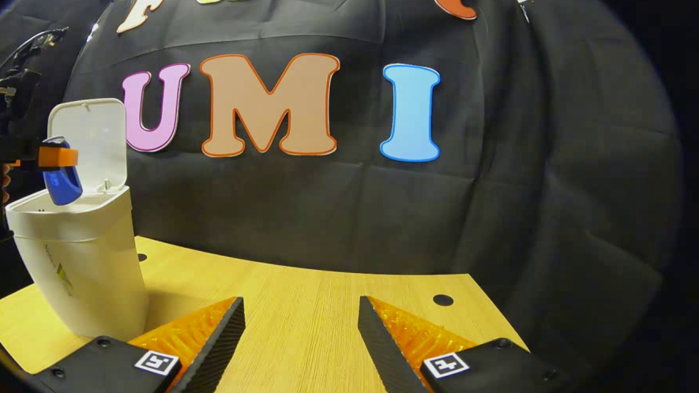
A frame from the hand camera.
please estimate depth for the surface at x=129, y=61 Answer: Roughly 0.527 meters.
So how far is the surface at x=169, y=143 from the surface at x=129, y=61? Answer: Roughly 0.427 meters.
Measure how far the surface at x=497, y=236 and the surface at x=388, y=221 are from each other. Answer: Roughly 0.362 meters.
What is the distance between the camera and the surface at x=261, y=306? Answer: Roughly 0.458 meters.
Depth reading at the surface at x=169, y=143? Answer: Roughly 0.601 meters.
The surface at x=282, y=119 nearer to the lens than the surface at x=107, y=313? Answer: No.
How far does the surface at x=388, y=221 lie from the point of view of this shot? Answer: Roughly 0.680 meters.
What is the direct line distance between the surface at x=261, y=306 and the surface at x=107, y=313? Answer: Roughly 0.309 meters.
